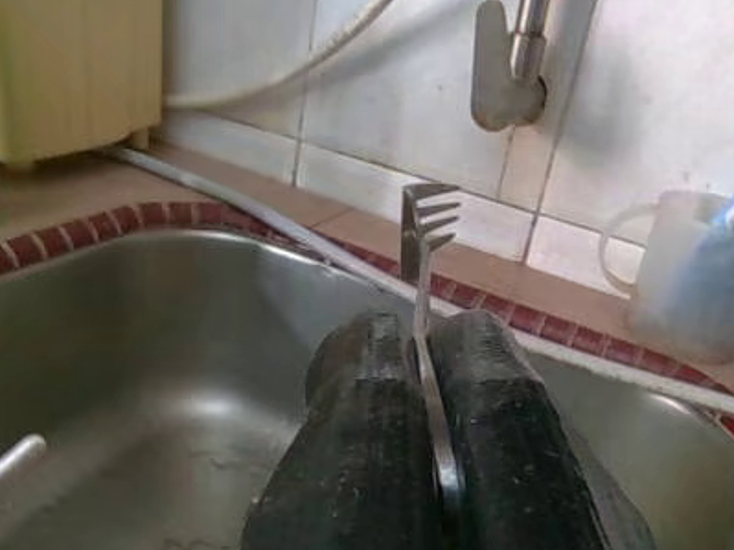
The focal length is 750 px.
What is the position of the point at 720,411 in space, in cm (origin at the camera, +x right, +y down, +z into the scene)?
(17.7, 6.8, 36.9)

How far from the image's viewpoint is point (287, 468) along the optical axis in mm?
66

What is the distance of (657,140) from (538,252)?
0.103 meters

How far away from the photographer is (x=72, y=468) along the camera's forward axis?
18.54 inches

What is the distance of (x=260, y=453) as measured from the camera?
1.698ft

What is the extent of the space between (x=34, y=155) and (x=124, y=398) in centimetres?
17.1

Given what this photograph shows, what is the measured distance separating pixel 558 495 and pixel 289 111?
0.526 metres

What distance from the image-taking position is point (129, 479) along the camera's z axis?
488mm

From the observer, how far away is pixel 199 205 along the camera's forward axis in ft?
1.695

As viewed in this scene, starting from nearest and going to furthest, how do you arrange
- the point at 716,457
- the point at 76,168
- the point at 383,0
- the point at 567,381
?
the point at 716,457 → the point at 567,381 → the point at 383,0 → the point at 76,168

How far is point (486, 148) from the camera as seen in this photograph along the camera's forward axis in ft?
1.632

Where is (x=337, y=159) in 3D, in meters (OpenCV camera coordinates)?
(-0.022, -0.086, 0.554)

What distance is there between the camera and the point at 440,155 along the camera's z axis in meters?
0.515

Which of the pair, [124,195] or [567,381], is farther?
[124,195]

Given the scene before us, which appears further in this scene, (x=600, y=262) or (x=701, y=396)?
(x=600, y=262)

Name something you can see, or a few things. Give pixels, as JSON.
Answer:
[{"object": "fork", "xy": [424, 229]}]

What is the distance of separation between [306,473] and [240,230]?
0.452m

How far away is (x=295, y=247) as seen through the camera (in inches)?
19.48
